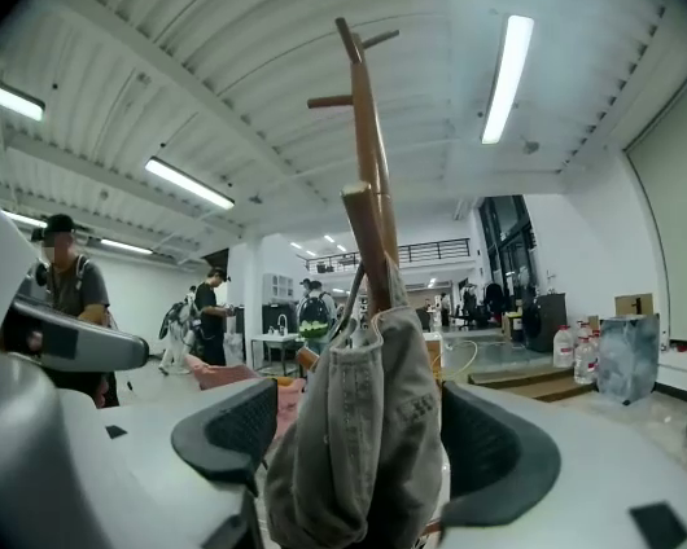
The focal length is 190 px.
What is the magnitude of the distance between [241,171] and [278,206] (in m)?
1.114

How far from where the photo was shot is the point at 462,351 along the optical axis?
129.19 inches

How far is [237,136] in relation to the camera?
1844 mm

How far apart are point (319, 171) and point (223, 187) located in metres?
1.720

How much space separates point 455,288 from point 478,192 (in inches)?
98.78

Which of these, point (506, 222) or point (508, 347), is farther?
point (506, 222)

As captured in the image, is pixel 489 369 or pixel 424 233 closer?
pixel 489 369

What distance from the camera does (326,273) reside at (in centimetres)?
484.6

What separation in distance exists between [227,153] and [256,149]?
55.9 cm

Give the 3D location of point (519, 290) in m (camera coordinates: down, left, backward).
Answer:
(0.334, -4.057, -3.582)

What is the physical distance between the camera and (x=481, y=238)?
4253mm

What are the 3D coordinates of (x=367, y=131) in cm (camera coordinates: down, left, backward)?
(-17.3, -2.7, -20.7)

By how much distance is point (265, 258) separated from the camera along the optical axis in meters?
4.486

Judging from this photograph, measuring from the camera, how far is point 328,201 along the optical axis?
143.71 inches

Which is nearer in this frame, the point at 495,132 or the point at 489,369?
the point at 495,132

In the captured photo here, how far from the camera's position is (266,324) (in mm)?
4067

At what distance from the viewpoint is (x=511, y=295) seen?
3.832 meters

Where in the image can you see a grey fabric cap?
[363, 444]
